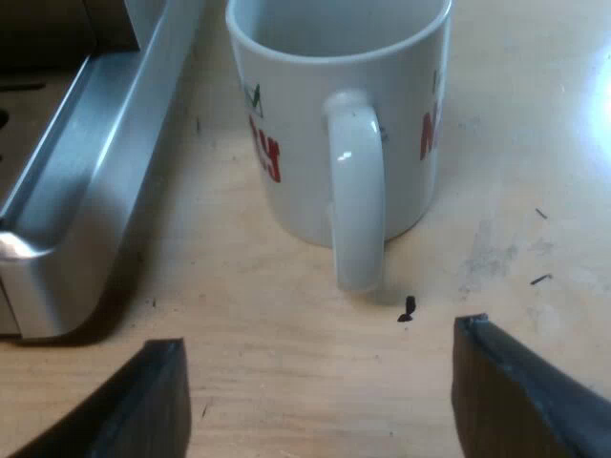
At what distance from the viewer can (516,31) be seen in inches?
14.27

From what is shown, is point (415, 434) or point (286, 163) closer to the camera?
point (415, 434)

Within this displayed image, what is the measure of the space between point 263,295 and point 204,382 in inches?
1.72

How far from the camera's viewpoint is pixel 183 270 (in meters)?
0.26

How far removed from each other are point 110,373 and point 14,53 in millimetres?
161

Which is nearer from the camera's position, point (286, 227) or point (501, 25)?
point (286, 227)

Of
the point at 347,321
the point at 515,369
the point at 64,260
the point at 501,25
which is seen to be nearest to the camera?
the point at 515,369

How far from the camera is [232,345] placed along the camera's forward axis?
9.07 inches

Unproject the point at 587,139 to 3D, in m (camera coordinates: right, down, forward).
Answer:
(0.136, -0.050, 0.293)

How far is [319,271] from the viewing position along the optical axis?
0.825 ft

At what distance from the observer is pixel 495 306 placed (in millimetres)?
232

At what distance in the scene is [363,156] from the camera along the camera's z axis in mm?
182

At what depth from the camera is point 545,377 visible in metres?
0.09

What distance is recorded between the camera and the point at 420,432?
201 mm

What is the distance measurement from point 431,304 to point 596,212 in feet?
0.30

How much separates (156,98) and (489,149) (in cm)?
16.6

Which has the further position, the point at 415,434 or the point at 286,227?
the point at 286,227

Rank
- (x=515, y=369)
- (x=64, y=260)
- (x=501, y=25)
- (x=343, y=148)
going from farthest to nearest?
(x=501, y=25) > (x=64, y=260) > (x=343, y=148) > (x=515, y=369)

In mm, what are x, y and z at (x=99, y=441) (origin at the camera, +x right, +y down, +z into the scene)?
(-28, 27, 78)

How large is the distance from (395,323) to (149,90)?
0.518 feet

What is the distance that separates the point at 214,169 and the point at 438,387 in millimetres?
159

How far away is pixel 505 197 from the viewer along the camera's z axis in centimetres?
27.2

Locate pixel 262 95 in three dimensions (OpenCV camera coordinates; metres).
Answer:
(-0.019, -0.051, 0.209)
